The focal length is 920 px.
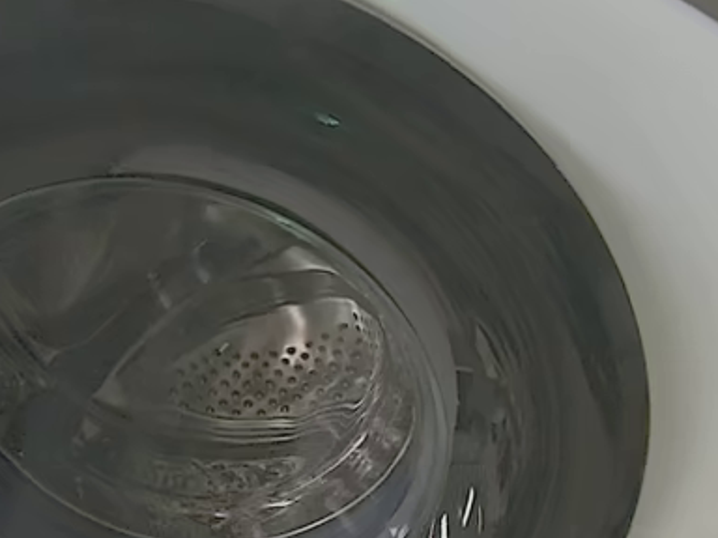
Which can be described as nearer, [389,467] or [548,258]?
[548,258]

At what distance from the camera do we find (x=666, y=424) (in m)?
0.47

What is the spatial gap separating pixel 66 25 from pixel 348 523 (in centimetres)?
30.5

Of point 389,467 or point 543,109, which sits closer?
point 543,109

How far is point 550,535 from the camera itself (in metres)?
0.45

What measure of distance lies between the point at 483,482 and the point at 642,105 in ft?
0.62

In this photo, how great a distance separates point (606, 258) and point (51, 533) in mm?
349

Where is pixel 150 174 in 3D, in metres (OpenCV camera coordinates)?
(-0.085, -0.038, 0.393)

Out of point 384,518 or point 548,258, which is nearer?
point 548,258

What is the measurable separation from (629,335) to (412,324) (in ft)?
0.32

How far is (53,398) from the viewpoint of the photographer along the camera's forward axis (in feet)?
1.64

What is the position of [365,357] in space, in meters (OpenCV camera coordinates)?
(0.003, 0.047, 0.487)

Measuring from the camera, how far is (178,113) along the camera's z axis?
1.233 ft

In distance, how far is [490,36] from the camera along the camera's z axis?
0.38 meters

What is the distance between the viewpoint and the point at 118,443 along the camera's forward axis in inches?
20.42

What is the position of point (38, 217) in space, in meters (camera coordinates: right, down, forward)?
(-0.142, -0.022, 0.425)

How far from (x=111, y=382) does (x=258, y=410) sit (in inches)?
3.17

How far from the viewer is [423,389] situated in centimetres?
46.3

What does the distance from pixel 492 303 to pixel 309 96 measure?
4.54 inches

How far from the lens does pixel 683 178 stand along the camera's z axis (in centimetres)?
40.9

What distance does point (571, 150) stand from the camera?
0.40 metres
